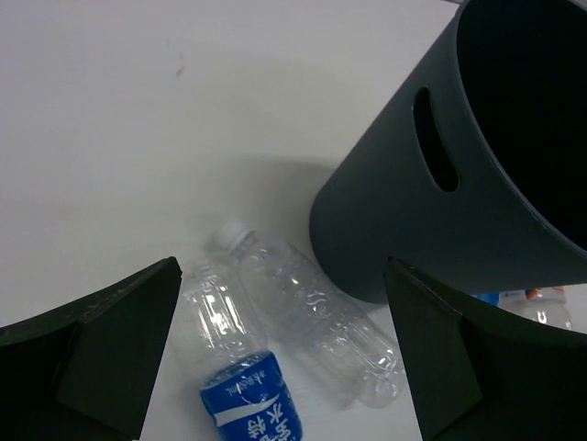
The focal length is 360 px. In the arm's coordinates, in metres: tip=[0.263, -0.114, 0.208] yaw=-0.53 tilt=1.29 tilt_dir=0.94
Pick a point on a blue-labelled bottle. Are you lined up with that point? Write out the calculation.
Blue-labelled bottle: at (218, 335)
Spot straight below the gripper: (213, 323)
Error right in the image ≈ 0.006 m
Error up in the image ≈ -0.010 m
Image right, in the arm's axes = (cos(yaw), sin(yaw)) = (cos(-0.53), sin(-0.53)) = (0.863, -0.506)
Image up, in the arm's axes = (-sin(yaw), cos(yaw)) = (0.506, 0.863)
Move = error right × image right + error up × image up = 0.006 × (0.863, -0.506) + (-0.010) × (0.506, 0.863) = (0.000, -0.012) m
Goal = tip + move = (0.263, -0.114) + (0.000, -0.012) = (0.263, -0.126) m
Length of the move = √(0.000² + (-0.012)²) = 0.012 m
Lined up (within 0.02 m)? 0.012 < 0.02, so yes
